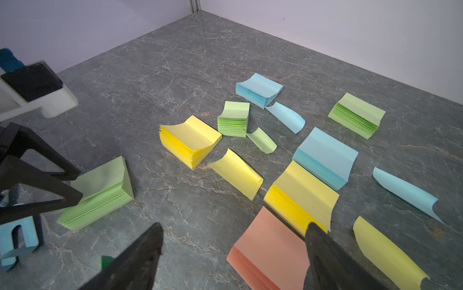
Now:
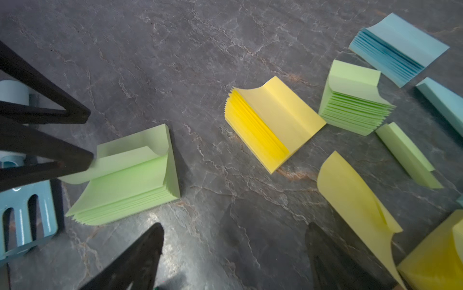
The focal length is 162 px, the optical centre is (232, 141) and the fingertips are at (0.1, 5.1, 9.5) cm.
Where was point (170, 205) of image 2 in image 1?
[127, 205]
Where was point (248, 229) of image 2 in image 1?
[180, 204]
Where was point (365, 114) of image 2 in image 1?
[237, 125]
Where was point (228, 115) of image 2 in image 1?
[164, 142]
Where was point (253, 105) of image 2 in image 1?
[174, 133]
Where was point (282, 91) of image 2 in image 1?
[197, 123]
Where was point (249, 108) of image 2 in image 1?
[172, 135]
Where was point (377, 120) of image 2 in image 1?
[244, 127]
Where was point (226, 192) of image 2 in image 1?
[165, 187]
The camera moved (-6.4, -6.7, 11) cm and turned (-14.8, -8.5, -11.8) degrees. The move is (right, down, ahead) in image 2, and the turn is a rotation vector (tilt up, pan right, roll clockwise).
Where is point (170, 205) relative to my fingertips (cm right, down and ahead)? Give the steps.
Same point in image 1: (127, 205)
Lens distortion: small
Corrected for the turn = (127, 205) rotated by (14.8, 8.5, 11.8) degrees = (157, 140)
Disparity in y = 140 − 205 = -65 px
Pixels from centre = 140 − 141 = -1 px
Depth = (focal length × move down − pixels from centre × move ahead) ÷ disparity = (162 × (-6.7) − (-1) × 11) ÷ (-65) = (-1085.4 − (-11)) ÷ (-65) = -1074.4 ÷ (-65) = 16.5 cm
Right of the camera ≈ -6.4 cm
Down from the camera ≈ 6.1 cm
From the fingertips = (right, down, depth) − fingertips = (-6.4, 6.1, 16.5) − (0.1, 5.1, 9.5) = (-6.5, 1.0, 7.0) cm
Would closing now pinch that exact spot? no
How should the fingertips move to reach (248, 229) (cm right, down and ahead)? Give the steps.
Same point in image 1: (180, 204)
Lens distortion: small
Corrected for the turn = (180, 204) rotated by (14.8, 8.5, 11.8) degrees = (201, 150)
Disparity in y = 150 − 229 = -79 px
Pixels from centre = 150 − 141 = 9 px
Depth = (focal length × move down − pixels from centre × move ahead) ÷ disparity = (162 × (-6.7) − 9 × 11) ÷ (-79) = (-1085.4 − 99) ÷ (-79) = -1184.4 ÷ (-79) = 15.0 cm
Right of the camera ≈ 1.5 cm
Down from the camera ≈ 7.6 cm
From the fingertips = (right, down, depth) − fingertips = (1.5, 7.6, 15.0) − (0.1, 5.1, 9.5) = (1.4, 2.5, 5.5) cm
Would closing now pinch that exact spot? no
